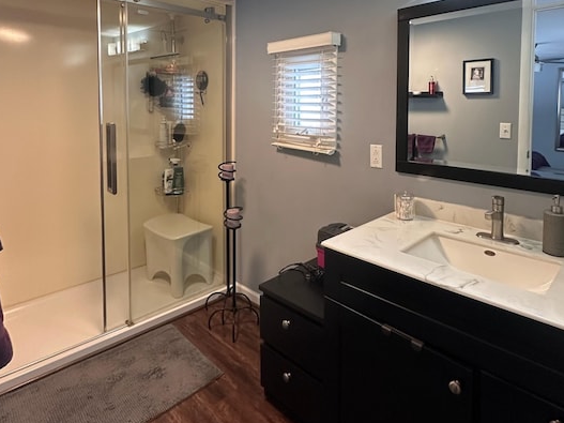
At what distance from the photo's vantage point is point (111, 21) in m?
2.63

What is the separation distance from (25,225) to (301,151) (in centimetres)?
198

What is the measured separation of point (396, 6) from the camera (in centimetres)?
191

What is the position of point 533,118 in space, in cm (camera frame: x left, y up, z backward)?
(-95, 35, -155)

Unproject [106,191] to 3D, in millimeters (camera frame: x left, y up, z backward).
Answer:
(1136, 132, -2822)

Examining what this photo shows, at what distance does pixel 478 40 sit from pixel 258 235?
1.82 metres

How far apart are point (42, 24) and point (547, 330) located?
10.8 feet

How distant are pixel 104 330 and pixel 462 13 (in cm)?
259

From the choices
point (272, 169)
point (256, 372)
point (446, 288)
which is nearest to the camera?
point (446, 288)

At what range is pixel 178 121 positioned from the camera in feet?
10.1

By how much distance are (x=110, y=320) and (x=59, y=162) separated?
1197 mm

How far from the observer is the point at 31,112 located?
291 cm

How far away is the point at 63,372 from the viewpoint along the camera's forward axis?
237cm

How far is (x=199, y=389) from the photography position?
2201 millimetres

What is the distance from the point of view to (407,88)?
192 cm

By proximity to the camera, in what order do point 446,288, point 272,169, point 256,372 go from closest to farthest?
point 446,288
point 256,372
point 272,169

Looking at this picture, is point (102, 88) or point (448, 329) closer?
point (448, 329)

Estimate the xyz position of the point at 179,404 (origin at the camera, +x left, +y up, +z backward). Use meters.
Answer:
(0.50, -0.94, -2.10)

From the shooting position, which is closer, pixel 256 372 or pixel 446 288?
pixel 446 288

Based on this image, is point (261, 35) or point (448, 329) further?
point (261, 35)

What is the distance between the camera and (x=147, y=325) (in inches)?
110

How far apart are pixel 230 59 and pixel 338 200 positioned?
1.33 meters

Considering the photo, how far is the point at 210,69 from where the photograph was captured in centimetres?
300
